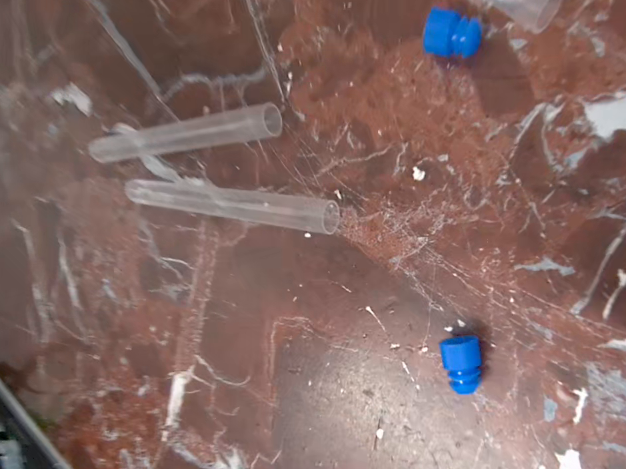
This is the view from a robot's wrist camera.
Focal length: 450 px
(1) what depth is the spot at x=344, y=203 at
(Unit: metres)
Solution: approx. 0.221 m
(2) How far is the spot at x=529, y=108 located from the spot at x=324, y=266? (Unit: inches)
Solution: approx. 4.5 in
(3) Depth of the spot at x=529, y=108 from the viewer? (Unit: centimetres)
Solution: approx. 17.3 cm
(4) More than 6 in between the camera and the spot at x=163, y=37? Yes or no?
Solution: yes
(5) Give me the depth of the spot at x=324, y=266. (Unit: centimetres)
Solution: approx. 22.6 cm
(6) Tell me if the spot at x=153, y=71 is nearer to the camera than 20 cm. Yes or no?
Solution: no
